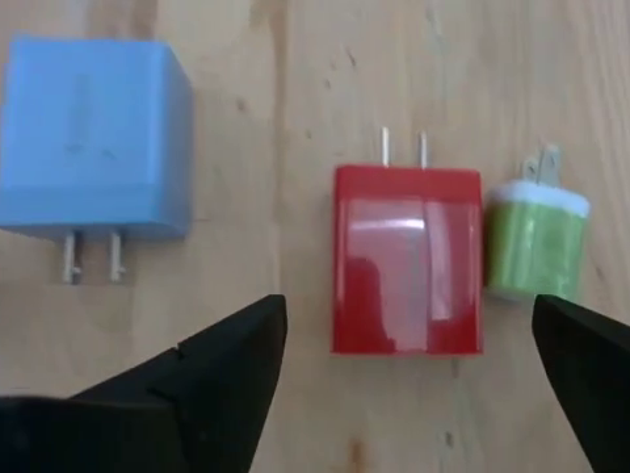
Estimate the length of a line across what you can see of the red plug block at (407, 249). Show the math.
True size ≈ 5.2 cm
Endpoints: (406, 352), (408, 168)
Size in the image = sqrt((408 - 406)^2 + (352 - 168)^2) = 184 px
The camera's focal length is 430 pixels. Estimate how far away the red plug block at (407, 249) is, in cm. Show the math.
Depth = focal length * true size / size in the image = 430 * 5.2 / 184 = 12.2 cm
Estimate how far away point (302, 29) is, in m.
0.16
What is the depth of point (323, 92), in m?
0.16
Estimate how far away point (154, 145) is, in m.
0.12
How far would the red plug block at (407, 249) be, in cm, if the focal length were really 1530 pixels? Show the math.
Depth = focal length * true size / size in the image = 1530 * 5.2 / 184 = 43.2 cm
